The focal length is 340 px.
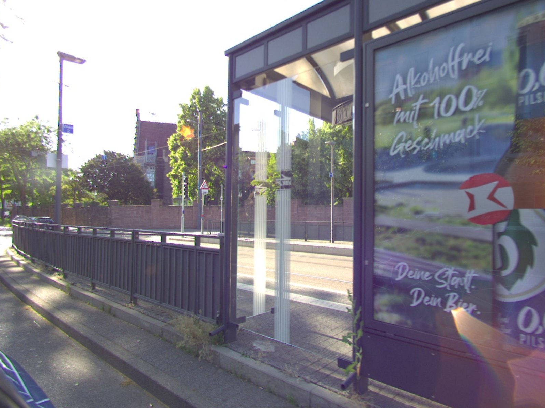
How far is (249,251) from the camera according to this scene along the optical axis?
15.1 m

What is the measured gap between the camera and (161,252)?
14.5m

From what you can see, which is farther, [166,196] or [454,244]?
[166,196]

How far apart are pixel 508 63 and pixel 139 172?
5136 cm

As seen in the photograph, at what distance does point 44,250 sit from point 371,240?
11440 mm

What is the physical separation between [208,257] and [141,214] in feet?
72.9

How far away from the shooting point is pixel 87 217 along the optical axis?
122 feet

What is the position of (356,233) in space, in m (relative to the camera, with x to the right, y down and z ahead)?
(3.76, 1.25, 14.97)

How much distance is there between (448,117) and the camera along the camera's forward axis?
1.90 m

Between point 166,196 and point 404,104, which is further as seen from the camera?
point 166,196

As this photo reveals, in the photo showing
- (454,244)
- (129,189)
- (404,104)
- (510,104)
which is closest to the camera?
(510,104)

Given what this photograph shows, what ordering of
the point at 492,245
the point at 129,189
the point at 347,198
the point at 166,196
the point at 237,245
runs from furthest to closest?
the point at 166,196 > the point at 129,189 > the point at 347,198 > the point at 237,245 > the point at 492,245

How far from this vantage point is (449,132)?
1888mm

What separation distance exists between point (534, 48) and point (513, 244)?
38.0 feet

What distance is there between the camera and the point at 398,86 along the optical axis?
2.11 m

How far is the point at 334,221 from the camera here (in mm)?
15708

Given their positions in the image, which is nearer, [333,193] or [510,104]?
[510,104]

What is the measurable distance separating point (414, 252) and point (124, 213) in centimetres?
2841

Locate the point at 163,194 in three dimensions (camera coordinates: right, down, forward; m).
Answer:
(-17.83, -1.56, 56.38)

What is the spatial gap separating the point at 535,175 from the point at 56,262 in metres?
7.75

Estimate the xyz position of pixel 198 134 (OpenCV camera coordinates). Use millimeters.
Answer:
(-7747, -7097, 35948)

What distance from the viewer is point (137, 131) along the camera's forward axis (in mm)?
61599

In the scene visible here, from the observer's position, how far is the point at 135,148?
195ft
